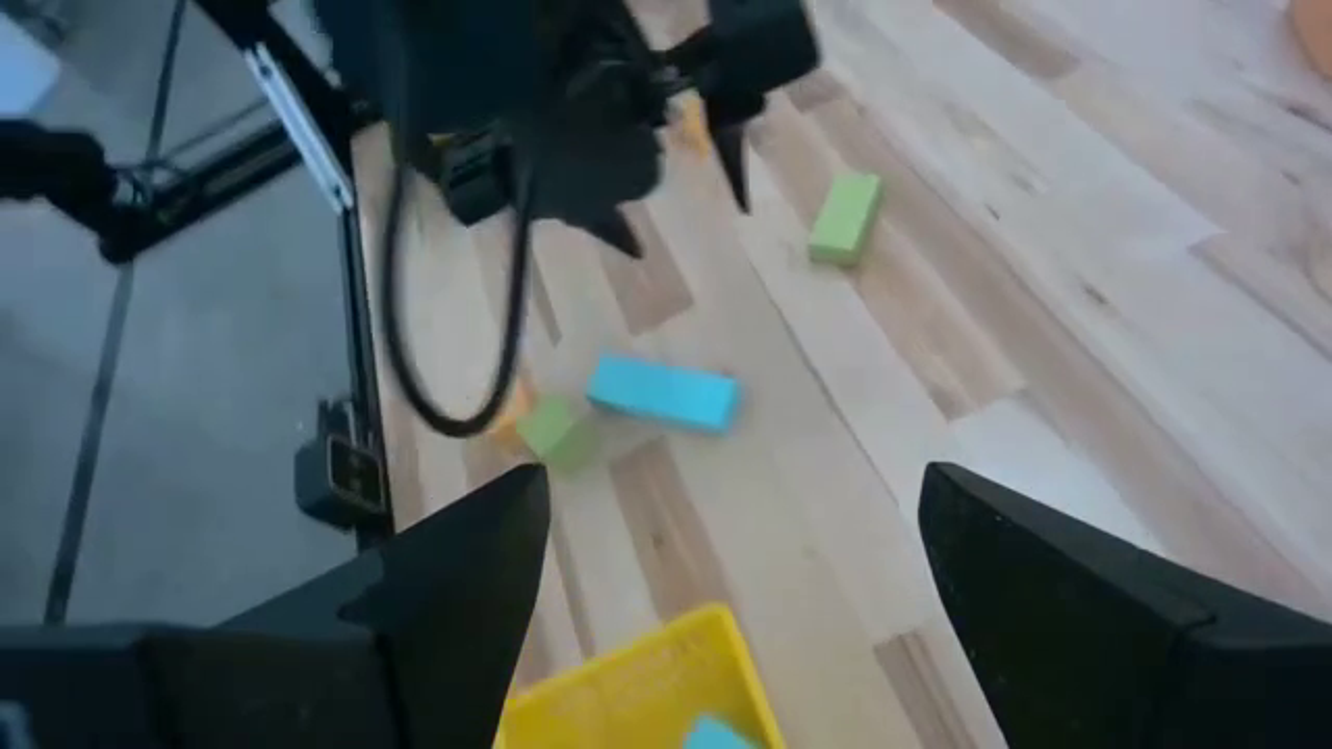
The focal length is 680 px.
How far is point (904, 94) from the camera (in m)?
0.471
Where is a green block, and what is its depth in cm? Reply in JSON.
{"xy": [843, 221], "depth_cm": 41.8}
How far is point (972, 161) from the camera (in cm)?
42.5
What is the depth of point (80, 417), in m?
2.091
